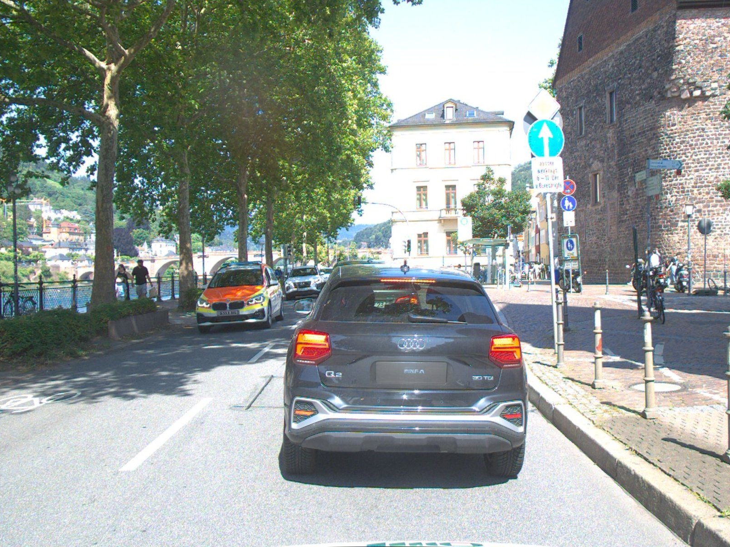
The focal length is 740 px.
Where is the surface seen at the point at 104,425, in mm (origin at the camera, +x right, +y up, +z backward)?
(-2621, -1451, -7493)

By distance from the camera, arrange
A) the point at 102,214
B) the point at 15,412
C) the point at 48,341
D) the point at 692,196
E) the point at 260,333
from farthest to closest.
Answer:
the point at 692,196
the point at 102,214
the point at 260,333
the point at 48,341
the point at 15,412

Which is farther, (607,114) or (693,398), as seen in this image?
(607,114)

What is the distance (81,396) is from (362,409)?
19.0ft

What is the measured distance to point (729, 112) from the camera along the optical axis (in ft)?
63.1

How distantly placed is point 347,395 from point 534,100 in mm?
7386

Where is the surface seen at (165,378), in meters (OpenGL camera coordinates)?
(-2.82, -1.42, -10.53)

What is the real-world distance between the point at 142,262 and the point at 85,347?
1337 centimetres

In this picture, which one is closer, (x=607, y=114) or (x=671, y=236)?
(x=671, y=236)

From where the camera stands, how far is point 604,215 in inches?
1849

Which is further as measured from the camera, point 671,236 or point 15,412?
point 671,236

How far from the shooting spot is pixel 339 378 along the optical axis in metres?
4.89

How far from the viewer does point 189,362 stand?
12202mm

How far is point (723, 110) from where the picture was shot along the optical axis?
19490 millimetres

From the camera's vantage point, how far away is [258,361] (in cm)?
1167

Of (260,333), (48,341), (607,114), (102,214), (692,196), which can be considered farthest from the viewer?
(607,114)

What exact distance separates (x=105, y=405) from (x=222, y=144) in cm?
2448

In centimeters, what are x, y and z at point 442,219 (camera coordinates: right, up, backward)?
(719, 474, -6788)

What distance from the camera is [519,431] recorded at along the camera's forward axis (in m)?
4.91

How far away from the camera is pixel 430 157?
226 feet

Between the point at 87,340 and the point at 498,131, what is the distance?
5734 centimetres

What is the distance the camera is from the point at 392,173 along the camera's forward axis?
2732 inches

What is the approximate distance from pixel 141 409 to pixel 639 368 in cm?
598
